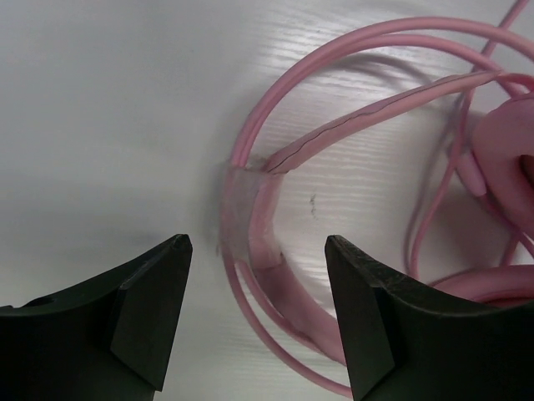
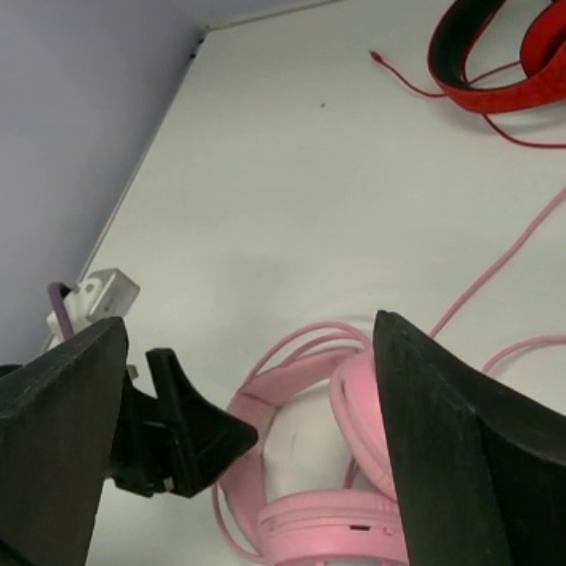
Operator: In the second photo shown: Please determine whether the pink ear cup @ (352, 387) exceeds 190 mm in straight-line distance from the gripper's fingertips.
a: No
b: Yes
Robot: b
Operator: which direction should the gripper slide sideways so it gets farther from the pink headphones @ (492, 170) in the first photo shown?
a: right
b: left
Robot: b
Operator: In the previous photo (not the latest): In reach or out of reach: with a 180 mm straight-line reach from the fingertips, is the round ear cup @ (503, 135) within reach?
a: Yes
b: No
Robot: a
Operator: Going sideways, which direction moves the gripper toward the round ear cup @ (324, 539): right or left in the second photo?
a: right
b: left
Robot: a
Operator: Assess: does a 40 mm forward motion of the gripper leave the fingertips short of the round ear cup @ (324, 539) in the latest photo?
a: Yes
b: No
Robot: b
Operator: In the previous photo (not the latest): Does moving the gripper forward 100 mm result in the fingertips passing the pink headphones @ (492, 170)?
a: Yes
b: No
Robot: a
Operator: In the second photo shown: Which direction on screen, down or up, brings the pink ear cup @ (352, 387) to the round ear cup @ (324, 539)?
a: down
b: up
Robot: a
